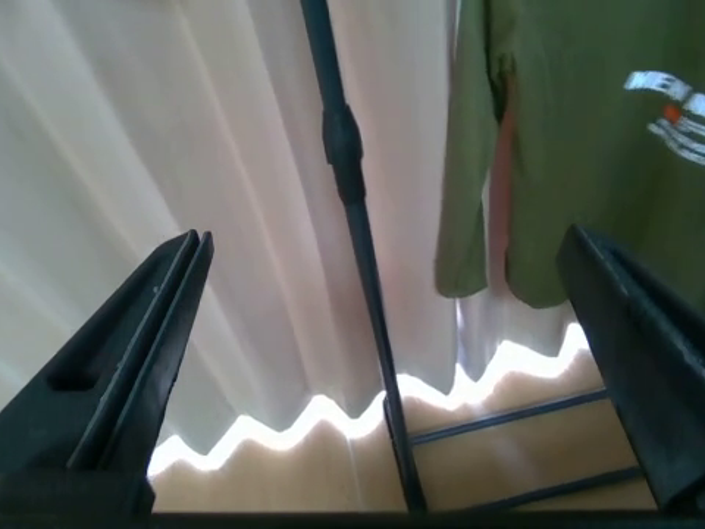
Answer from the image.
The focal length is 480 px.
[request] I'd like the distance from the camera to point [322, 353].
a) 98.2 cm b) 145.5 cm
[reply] a)
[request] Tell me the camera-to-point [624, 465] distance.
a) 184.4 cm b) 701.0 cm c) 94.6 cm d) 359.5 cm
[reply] c)
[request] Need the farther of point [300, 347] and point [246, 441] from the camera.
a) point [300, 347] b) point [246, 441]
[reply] b)
